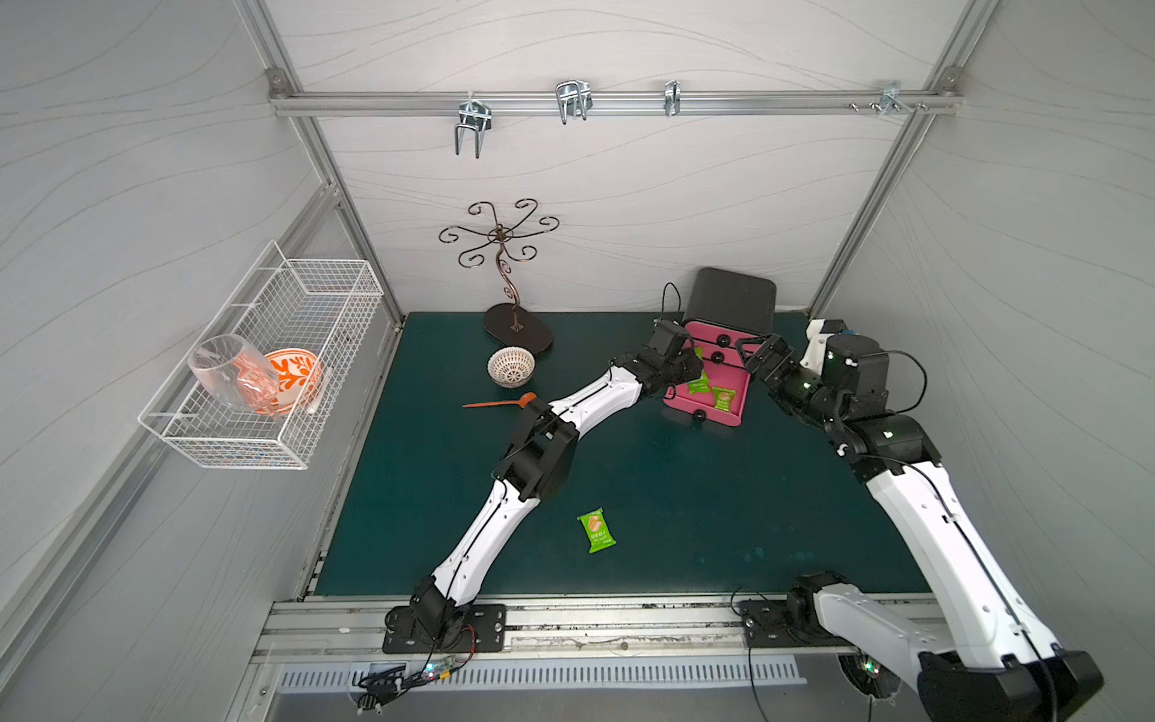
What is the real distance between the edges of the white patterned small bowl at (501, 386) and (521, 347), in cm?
10.8
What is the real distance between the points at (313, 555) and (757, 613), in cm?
84.8
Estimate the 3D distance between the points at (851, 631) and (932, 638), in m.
0.112
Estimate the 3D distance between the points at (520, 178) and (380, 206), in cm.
32.9
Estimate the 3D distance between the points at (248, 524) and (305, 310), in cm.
36.9
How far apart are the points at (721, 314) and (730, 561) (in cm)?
51.8
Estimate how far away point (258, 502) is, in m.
0.737
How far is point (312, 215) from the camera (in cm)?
87.0
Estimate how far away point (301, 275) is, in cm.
80.1
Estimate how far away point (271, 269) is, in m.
0.756
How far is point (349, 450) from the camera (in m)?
1.027
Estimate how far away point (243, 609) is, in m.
0.706
